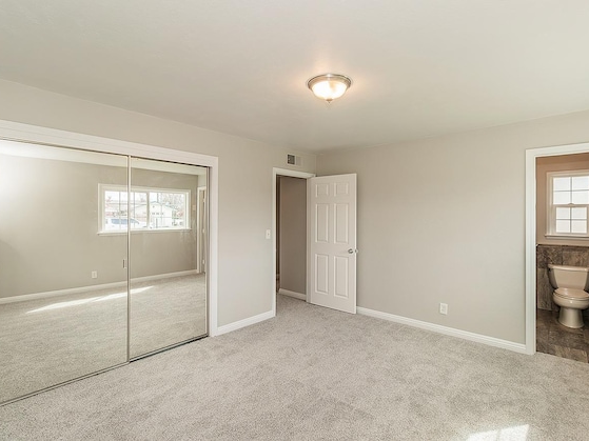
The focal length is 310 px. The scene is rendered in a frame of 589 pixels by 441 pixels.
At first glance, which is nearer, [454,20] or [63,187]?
[454,20]

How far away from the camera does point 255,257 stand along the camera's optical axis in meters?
4.30

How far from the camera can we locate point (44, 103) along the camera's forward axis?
2588mm

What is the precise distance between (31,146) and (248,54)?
6.62 ft

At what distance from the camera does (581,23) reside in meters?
1.63

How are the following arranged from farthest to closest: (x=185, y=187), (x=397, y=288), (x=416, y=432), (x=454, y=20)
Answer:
(x=397, y=288) > (x=185, y=187) > (x=416, y=432) > (x=454, y=20)

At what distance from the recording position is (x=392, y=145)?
434 centimetres

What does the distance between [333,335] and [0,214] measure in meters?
3.41

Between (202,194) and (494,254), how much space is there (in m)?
3.46

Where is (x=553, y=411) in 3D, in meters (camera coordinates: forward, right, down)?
(2.31, 1.94, 1.43)

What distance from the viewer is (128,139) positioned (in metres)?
3.08

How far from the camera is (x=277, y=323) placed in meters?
4.23

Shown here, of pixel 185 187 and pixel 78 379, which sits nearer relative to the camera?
pixel 78 379

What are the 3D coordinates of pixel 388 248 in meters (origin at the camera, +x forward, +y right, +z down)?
(4.40, 1.33, 0.40)

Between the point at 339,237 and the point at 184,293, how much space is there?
2341 mm

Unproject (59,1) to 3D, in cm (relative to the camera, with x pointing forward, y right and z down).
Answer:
(151, -113, -105)

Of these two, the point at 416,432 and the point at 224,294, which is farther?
the point at 224,294

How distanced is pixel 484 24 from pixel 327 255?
3697 millimetres

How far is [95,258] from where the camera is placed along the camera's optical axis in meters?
3.03

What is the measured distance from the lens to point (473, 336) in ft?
12.0

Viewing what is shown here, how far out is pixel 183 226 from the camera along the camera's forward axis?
3.65m

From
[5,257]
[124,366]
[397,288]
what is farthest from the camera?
[397,288]

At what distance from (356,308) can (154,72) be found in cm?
394
